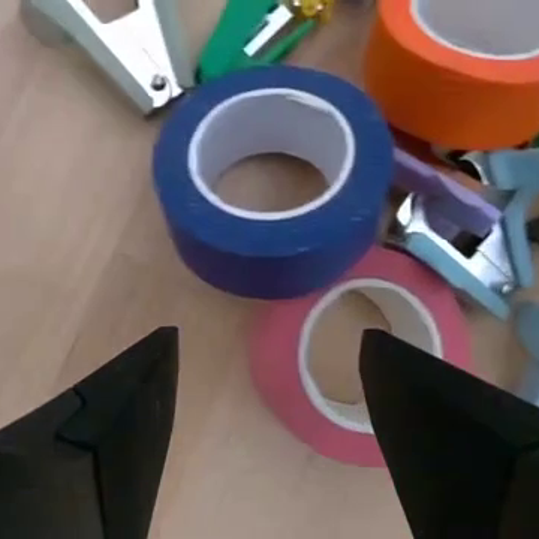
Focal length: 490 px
Q: Ranking the objects by how close they appear to the image's bottom edge, closest first, does the pink-red roll near [280, 370] rank above the purple roll near [274, 171]?
A: Yes.
Q: The pink-red roll near [280, 370] is not as close as the orange roll near [488, 60] to which side edge of the photo, left or right?
A: Right.
Q: If the orange roll near [488, 60] and the purple roll near [274, 171] were both pushed leftward across the camera's view, which of the purple roll near [274, 171] or the orange roll near [488, 60] would be in the lead?
A: The purple roll.
